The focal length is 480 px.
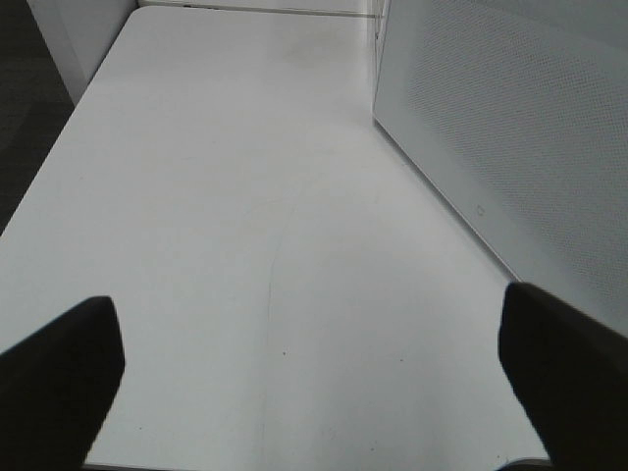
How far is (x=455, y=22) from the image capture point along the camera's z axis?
38.3 centimetres

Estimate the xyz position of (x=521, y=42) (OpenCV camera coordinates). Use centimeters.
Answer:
(14.2, -11.6, 33.2)

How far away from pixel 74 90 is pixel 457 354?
53.4 centimetres

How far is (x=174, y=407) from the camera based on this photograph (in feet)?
1.17

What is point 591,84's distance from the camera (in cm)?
29.5

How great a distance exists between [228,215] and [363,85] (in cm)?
25.2

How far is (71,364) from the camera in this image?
0.10 m

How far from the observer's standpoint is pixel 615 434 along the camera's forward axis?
0.266 ft

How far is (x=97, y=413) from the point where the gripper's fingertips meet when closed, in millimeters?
51

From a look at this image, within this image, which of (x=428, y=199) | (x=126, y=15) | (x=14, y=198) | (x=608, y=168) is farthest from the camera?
(x=14, y=198)

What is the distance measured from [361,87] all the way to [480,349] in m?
0.34

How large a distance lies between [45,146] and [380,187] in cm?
136.1

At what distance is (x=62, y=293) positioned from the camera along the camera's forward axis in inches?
16.28

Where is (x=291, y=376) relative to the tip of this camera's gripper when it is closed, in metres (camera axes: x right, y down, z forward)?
(-0.015, 0.092, 0.250)

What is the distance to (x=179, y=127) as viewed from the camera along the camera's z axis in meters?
0.55

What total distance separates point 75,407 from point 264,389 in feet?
0.92

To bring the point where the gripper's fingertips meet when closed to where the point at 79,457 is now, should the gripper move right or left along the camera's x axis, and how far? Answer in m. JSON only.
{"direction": "left", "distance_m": 0.048}

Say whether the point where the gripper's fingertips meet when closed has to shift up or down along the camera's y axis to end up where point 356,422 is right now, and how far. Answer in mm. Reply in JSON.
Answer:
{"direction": "down", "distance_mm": 118}

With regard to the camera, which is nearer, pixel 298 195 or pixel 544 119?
pixel 544 119

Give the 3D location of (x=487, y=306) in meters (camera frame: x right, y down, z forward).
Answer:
(0.147, 0.078, 0.410)

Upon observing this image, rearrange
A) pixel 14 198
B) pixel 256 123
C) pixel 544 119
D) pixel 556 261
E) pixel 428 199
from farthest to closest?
pixel 14 198
pixel 256 123
pixel 428 199
pixel 556 261
pixel 544 119

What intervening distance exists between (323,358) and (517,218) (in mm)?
192

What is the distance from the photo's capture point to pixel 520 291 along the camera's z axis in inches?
4.42

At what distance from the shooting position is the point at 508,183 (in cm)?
38.8

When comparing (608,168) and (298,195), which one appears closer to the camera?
(608,168)

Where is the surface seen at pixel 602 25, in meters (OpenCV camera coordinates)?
(0.164, -0.107, 0.276)
